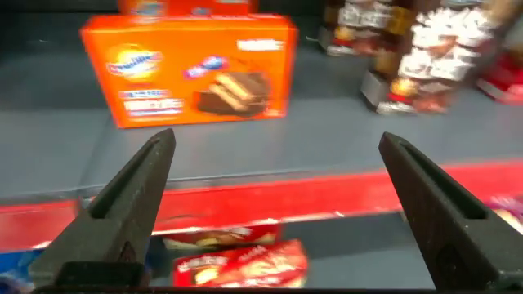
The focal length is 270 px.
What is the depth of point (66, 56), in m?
0.378
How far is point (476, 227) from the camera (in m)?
0.074
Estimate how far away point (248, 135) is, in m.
0.280
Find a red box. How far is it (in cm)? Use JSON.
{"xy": [262, 265], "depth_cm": 51.0}
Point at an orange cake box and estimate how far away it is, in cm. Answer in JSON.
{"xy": [191, 69], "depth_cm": 25.1}
